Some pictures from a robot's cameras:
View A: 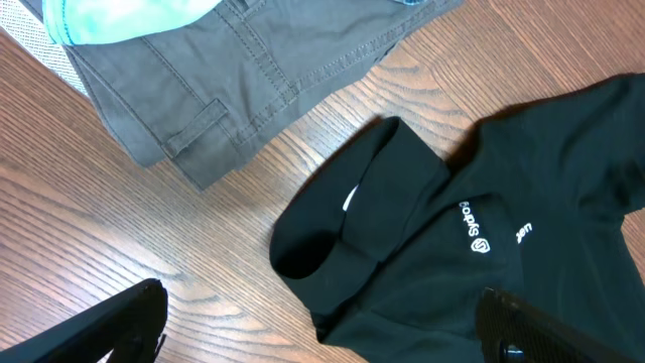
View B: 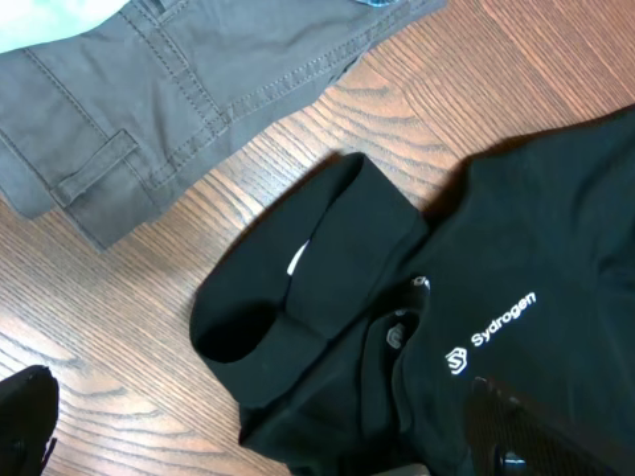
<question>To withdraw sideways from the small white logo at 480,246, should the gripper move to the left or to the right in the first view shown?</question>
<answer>Left</answer>
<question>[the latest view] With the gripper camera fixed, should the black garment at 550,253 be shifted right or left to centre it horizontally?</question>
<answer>Left</answer>
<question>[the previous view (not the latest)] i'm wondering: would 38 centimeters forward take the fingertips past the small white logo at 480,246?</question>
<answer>Yes</answer>
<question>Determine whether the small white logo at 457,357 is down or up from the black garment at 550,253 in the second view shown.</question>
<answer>Down</answer>
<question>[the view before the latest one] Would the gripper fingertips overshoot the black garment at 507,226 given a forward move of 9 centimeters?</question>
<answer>No</answer>
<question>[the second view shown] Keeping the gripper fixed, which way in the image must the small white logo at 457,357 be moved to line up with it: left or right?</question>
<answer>Left</answer>
